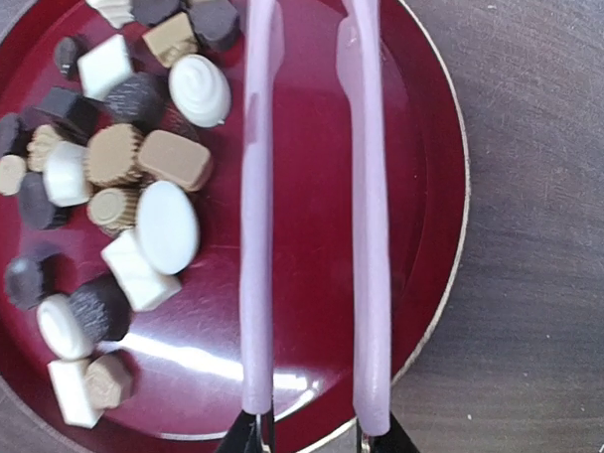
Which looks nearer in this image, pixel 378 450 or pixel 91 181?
pixel 378 450

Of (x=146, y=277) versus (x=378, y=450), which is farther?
(x=146, y=277)

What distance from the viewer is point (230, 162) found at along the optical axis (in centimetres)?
15.3

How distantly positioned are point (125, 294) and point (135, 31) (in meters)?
0.15

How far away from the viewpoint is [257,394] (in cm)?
7.0

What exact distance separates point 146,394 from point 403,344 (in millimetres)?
131

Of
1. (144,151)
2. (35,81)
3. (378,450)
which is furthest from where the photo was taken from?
(35,81)

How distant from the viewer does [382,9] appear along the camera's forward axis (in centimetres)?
13.9

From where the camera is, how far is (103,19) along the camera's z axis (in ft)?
0.52

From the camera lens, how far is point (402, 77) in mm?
150

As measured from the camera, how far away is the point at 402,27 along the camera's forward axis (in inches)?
5.33

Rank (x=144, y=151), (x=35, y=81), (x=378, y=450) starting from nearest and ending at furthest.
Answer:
(x=378, y=450), (x=144, y=151), (x=35, y=81)

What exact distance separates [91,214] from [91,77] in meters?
0.07

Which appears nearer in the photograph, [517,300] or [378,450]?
[378,450]

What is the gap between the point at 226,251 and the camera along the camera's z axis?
152 mm

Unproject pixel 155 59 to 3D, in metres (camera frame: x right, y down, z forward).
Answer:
(-0.080, -0.090, 0.155)

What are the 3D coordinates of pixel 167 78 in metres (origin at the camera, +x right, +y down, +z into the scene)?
(-0.070, -0.076, 0.153)

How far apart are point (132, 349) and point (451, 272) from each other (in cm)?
15.5

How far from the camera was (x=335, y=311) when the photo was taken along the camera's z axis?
15.0cm

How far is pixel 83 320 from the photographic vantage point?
0.440 ft

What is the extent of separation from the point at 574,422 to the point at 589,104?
0.21 metres

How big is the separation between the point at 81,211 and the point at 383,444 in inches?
6.76

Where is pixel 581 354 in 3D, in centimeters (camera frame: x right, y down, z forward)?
(17.1, 7.9, 14.7)
